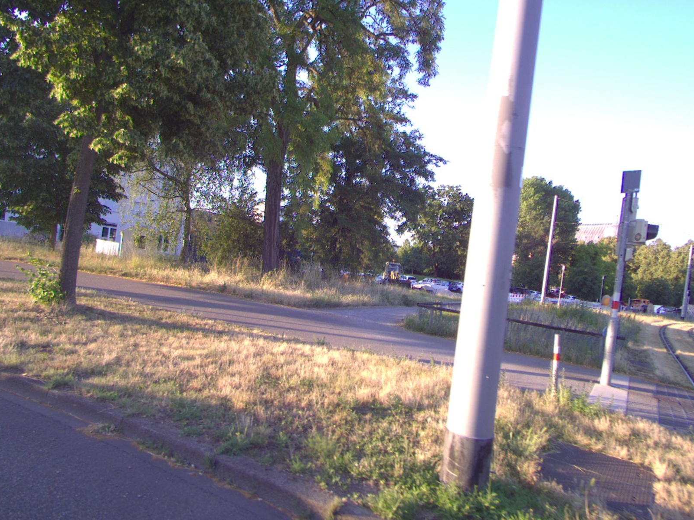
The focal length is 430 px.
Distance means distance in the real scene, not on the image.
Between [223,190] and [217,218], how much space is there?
63.2 inches

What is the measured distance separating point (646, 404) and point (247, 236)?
2334 cm

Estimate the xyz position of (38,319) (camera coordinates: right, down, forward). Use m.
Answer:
(-4.92, 0.92, 6.94)

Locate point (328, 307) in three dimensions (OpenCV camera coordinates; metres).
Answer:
(-0.59, 1.50, 14.03)

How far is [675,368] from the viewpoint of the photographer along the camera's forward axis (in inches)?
438

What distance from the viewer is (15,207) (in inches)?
687

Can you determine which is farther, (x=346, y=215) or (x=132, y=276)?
(x=346, y=215)

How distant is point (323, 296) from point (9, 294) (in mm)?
8864

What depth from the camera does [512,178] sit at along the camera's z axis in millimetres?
2859

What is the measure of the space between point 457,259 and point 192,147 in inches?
2499

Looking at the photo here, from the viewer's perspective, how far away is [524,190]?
9.58 ft

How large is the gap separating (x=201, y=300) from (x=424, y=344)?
642cm

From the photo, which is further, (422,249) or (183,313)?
(422,249)

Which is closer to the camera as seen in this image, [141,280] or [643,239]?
[643,239]

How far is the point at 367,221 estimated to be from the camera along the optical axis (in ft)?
83.3

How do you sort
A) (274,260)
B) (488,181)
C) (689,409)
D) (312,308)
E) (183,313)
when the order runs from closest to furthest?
(488,181), (689,409), (183,313), (312,308), (274,260)

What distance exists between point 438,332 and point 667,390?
16.1 feet

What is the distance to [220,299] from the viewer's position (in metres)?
12.8

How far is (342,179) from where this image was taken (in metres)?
23.4

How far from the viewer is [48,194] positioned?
17.9 meters

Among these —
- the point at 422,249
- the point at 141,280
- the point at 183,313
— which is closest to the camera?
the point at 183,313

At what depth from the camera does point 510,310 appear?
293 centimetres

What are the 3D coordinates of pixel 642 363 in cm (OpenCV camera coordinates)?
(804, 271, 1138)
